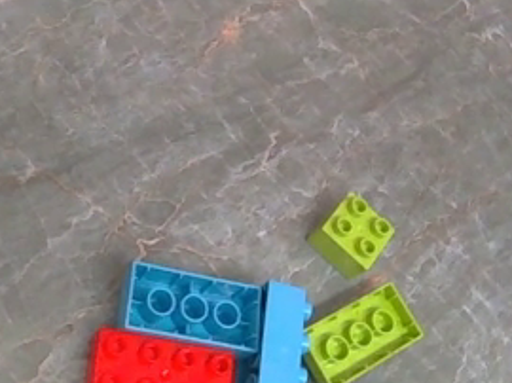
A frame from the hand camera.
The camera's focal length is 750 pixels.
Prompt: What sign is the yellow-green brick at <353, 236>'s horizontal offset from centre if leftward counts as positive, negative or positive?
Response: negative

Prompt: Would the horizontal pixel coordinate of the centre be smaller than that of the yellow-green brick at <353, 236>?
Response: yes

